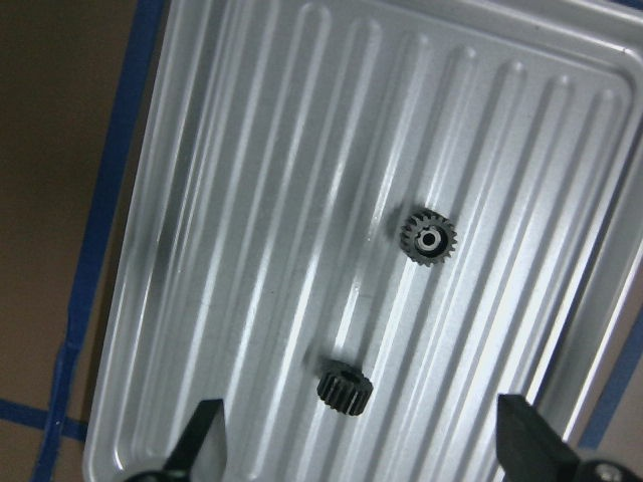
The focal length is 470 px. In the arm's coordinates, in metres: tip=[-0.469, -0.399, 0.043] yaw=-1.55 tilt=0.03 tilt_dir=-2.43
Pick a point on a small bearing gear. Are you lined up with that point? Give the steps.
Small bearing gear: at (427, 236)
Going straight down, the gripper lands at: (348, 357)
Gap right in the picture ≈ 0.032 m
Gap up in the picture ≈ 0.054 m
Picture right, in the arm's axes = (cos(yaw), sin(yaw)) = (cos(-1.55), sin(-1.55)) = (0.021, -1.000)
Picture up, in the arm's axes = (-sin(yaw), cos(yaw)) = (1.000, 0.021)
Move = gap right × picture right + gap up × picture up = 0.032 × (0.021, -1.000) + 0.054 × (1.000, 0.021) = (0.055, -0.031) m
Target = tip + move = (-0.469, -0.399) + (0.055, -0.031) = (-0.414, -0.430) m
Length of the move = √(0.055² + (-0.031)²) = 0.063 m
Lined up (within 0.02 m)? 0.063 ≥ 0.02, so no
